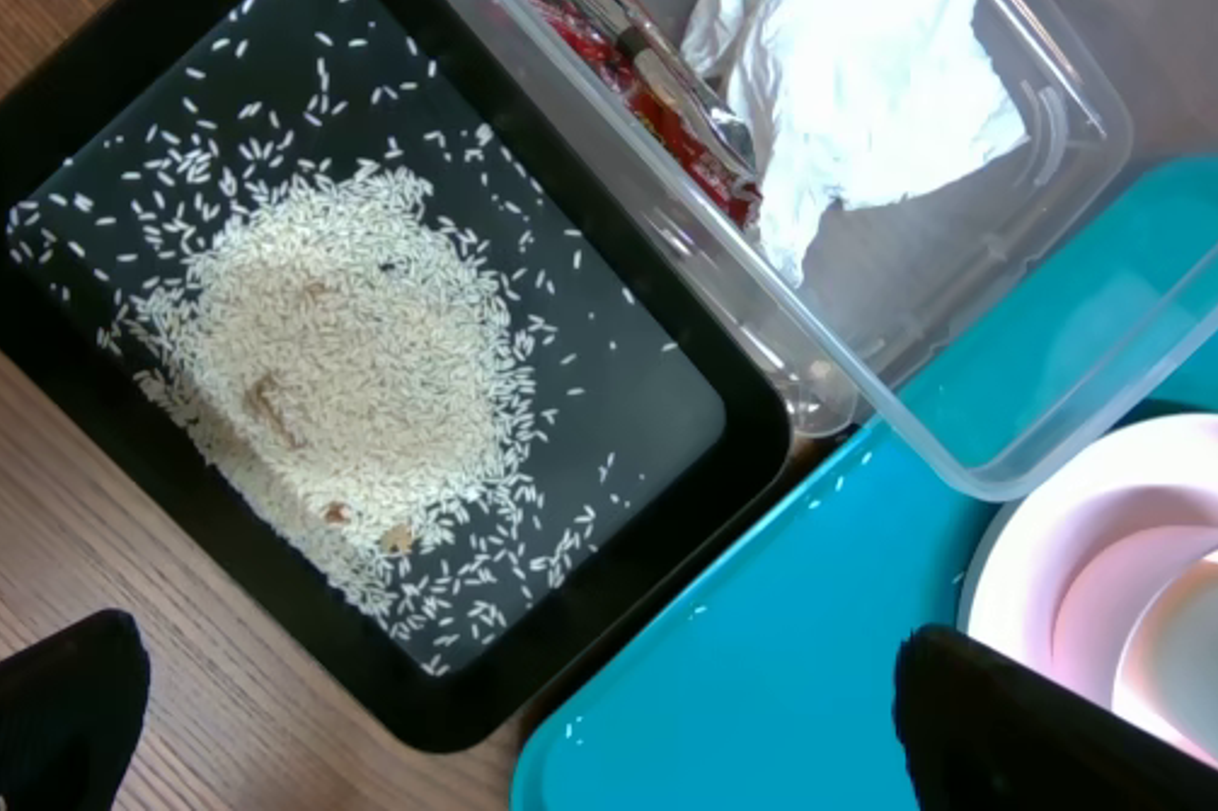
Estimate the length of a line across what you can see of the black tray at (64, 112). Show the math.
Physical size ≈ 28.8 cm
Opposite edges: (87, 24), (614, 625)
Size in pixels = √((614 - 87)² + (625 - 24)²) = 799 px
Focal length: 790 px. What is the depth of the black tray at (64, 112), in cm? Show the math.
Depth = focal length × physical size / size in pixels = 790 × 28.8 / 799 = 28.5 cm
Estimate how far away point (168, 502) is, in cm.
29.2
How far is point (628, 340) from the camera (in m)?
0.319
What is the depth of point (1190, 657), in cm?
27.1
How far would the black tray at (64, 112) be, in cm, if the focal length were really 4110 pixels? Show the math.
Depth = focal length × physical size / size in pixels = 4110 × 28.8 / 799 = 148.1 cm
